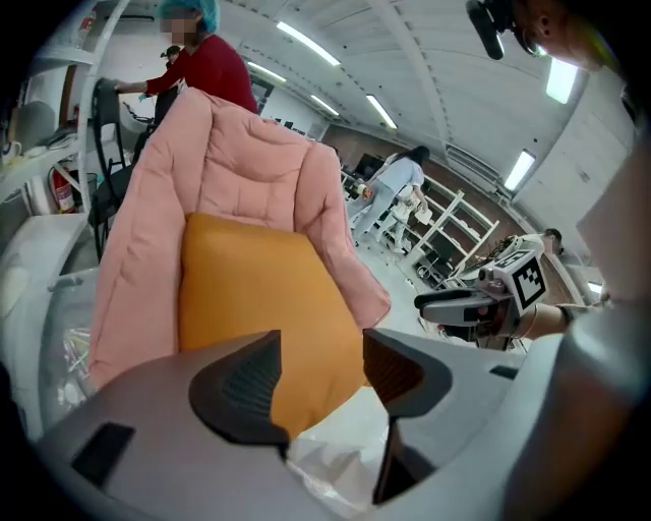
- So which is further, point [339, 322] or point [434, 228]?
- point [434, 228]
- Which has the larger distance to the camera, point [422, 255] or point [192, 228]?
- point [422, 255]
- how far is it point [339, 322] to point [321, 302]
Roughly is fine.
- approximately 6 centimeters
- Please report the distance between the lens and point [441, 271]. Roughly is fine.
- approximately 286 centimeters
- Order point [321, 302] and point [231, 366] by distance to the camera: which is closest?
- point [231, 366]
